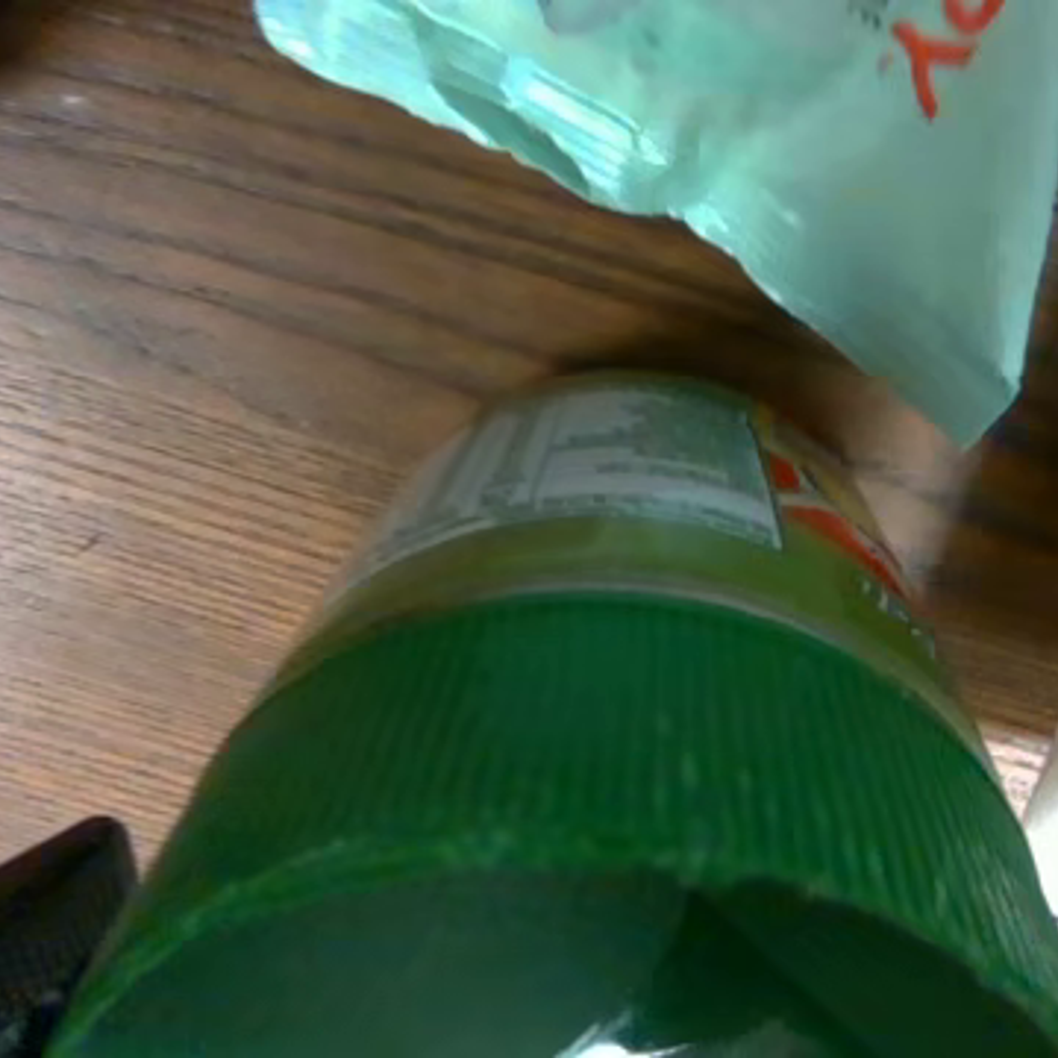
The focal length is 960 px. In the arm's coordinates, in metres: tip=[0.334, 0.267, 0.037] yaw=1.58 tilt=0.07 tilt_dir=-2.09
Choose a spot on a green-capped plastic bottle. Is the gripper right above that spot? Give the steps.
Green-capped plastic bottle: at (595, 824)
Going straight down, the gripper lands at: (616, 649)
Error right in the image ≈ 0.002 m
Error up in the image ≈ 0.035 m (measured in the arm's xy plane; from this camera angle, the point appears below the landing spot)
Image right, in the arm's axes = (cos(yaw), sin(yaw)) = (cos(1.58), sin(1.58)) = (-0.009, 1.000)
Image up, in the arm's axes = (-sin(yaw), cos(yaw)) = (-1.000, -0.009)
Move = error right × image right + error up × image up = 0.002 × (-0.009, 1.000) + 0.035 × (-1.000, -0.009) = (-0.035, 0.002) m
New position = tip + move = (0.334, 0.267) + (-0.035, 0.002) = (0.299, 0.269) m
Distance to move = √((-0.035)² + 0.002²) = 0.035 m
Lined up (within 0.02 m)? 0.035 ≥ 0.02, so no
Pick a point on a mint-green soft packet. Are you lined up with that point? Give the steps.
Mint-green soft packet: at (830, 127)
Going straight down, the gripper lands at: (616, 649)
Error right in the image ≈ 0.019 m
Error up in the image ≈ 0.069 m
Image right, in the arm's axes = (cos(yaw), sin(yaw)) = (cos(1.58), sin(1.58)) = (-0.009, 1.000)
Image up, in the arm's axes = (-sin(yaw), cos(yaw)) = (-1.000, -0.009)
Move = error right × image right + error up × image up = 0.019 × (-0.009, 1.000) + 0.069 × (-1.000, -0.009) = (-0.069, 0.018) m
New position = tip + move = (0.334, 0.267) + (-0.069, 0.018) = (0.265, 0.285) m
Distance to move = √((-0.069)² + 0.018²) = 0.071 m
Lined up (within 0.02 m)? 0.071 ≥ 0.02, so no
